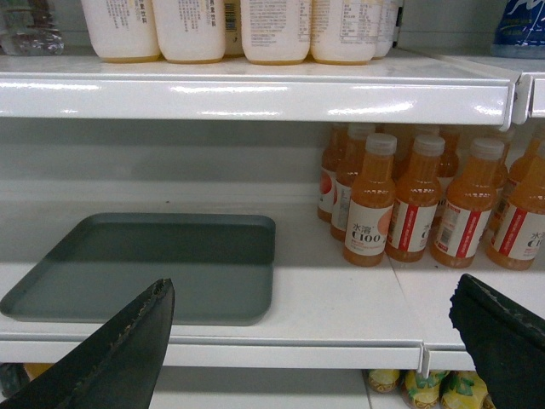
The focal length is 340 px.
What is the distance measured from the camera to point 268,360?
396 millimetres

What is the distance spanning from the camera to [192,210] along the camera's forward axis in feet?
2.16

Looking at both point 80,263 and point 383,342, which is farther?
point 80,263

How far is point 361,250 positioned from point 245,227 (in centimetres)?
21.0

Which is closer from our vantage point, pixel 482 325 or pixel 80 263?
pixel 482 325

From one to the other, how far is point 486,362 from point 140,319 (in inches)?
3.35

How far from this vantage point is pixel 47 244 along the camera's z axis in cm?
56.3

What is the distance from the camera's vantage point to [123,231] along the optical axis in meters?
0.60

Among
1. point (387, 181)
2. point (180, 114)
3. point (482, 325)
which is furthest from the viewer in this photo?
point (387, 181)

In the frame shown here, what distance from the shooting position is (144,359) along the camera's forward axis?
81 millimetres

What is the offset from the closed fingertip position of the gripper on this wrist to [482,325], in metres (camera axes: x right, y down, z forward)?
(0.043, 0.005, -0.016)

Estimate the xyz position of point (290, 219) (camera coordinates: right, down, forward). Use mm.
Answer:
(25, 11, 630)

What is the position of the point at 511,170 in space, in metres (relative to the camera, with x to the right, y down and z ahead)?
(0.353, -0.064, 0.507)

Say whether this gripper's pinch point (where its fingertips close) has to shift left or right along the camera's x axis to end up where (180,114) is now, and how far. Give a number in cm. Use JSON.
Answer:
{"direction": "left", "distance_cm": 8.7}

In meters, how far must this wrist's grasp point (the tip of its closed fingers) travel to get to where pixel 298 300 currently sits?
0.37

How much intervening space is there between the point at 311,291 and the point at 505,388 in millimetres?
395

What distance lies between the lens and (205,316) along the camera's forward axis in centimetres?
42.1

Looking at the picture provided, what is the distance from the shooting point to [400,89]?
0.26m

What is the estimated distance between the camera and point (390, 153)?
1.483 ft

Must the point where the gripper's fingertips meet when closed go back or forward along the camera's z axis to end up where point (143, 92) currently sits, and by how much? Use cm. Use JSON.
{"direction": "forward", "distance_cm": 16.3}

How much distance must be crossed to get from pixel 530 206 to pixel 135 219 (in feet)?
2.08

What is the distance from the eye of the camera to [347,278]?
0.49 metres

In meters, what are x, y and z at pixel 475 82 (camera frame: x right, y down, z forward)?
(0.152, -0.101, 0.257)

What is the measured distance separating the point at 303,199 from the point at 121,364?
2.011 ft

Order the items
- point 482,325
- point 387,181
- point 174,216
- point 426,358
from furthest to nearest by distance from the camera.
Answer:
point 174,216 → point 387,181 → point 426,358 → point 482,325

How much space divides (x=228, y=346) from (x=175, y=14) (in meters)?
0.34

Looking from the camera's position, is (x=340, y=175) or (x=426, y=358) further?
(x=340, y=175)
